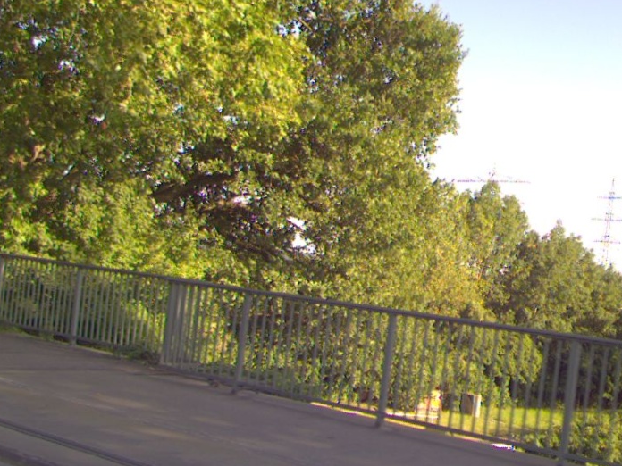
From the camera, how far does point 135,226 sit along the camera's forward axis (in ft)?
64.6

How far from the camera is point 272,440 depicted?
8.01 meters

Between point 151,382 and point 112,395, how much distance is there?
51.1 inches

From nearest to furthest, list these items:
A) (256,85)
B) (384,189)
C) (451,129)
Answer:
(256,85) < (384,189) < (451,129)

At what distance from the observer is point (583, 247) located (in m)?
64.6

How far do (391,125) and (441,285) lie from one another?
2356cm

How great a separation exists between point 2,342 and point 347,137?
1147cm

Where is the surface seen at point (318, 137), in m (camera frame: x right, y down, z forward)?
(0.28, -2.39, 23.81)

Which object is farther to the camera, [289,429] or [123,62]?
[123,62]

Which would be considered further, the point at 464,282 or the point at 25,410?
the point at 464,282

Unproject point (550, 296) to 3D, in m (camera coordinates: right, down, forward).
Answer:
(17.27, 4.36, 61.79)

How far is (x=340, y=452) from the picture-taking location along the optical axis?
7.69m

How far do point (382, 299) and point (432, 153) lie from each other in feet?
17.3

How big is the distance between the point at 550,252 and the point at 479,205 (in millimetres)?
5952

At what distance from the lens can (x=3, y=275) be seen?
602 inches

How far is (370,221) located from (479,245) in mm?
36675

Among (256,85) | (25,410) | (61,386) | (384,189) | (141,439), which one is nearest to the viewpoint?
(141,439)

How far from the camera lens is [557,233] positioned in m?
62.5

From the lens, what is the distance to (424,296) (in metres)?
50.4

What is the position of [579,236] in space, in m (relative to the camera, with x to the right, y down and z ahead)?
(20.41, 0.09, 65.13)

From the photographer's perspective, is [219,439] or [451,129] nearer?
[219,439]

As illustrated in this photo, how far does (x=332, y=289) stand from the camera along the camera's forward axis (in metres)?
27.6

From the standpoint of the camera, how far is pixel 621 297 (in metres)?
64.9
